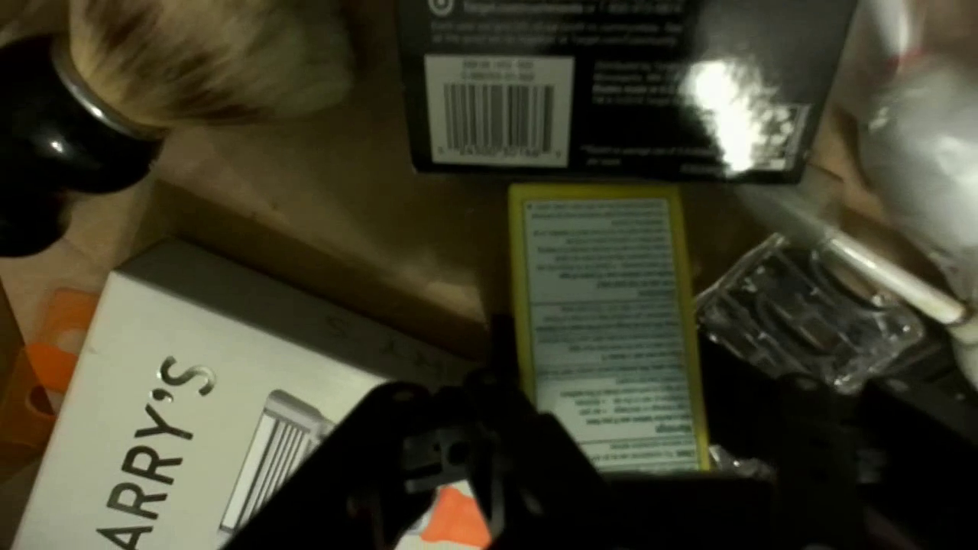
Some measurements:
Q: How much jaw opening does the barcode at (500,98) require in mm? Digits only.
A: 34
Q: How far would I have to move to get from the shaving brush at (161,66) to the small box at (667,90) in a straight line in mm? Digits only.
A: 109
